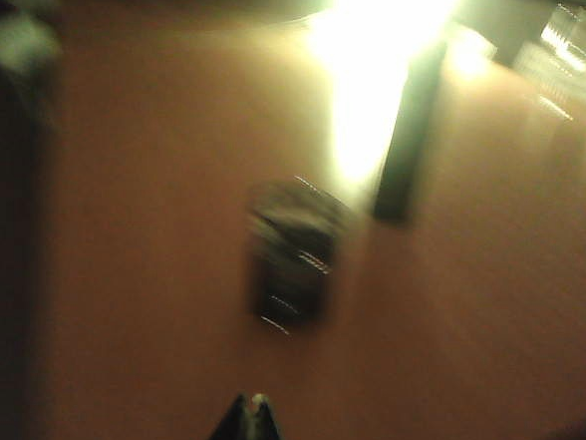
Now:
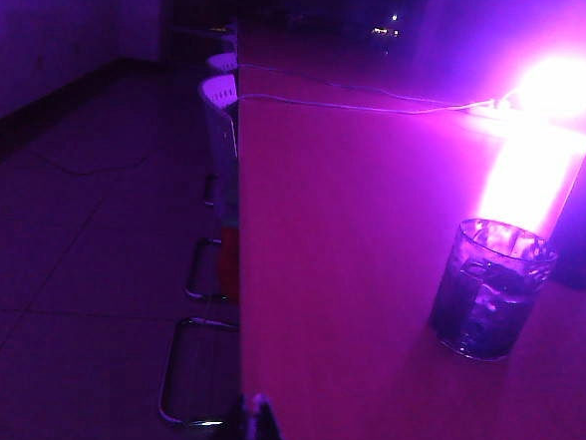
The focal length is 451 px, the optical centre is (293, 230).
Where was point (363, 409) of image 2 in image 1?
[168, 421]
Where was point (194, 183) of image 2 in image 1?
hidden
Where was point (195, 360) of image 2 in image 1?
hidden
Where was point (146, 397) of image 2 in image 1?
hidden
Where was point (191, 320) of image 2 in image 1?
hidden
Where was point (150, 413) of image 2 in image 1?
hidden
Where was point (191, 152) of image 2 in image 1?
hidden
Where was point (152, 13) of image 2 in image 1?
out of view
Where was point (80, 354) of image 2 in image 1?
out of view
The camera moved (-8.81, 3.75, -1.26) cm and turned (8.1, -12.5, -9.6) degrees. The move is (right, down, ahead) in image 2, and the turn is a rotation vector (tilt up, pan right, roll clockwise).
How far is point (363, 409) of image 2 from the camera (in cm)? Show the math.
In image 1: (168, 421)
Lens distortion: small
Corrected for the turn = (168, 421) rotated by (-8.1, 12.5, 9.6) degrees = (228, 474)
Disparity in x = 228 - 363 = -135 px
Pixels from centre = 228 - 293 = -65 px
Depth = (focal length * move right - pixels from centre * move ahead) / disparity = (451 * (-8.81) - (-65) * (-1.26)) / (-135) = (-3973.31 - 81.9) / (-135) = -4055.21 / (-135) = 30.0 cm
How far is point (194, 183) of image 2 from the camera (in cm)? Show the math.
In image 1: hidden, so can't triangulate
Estimated depth ~ 274.4 cm
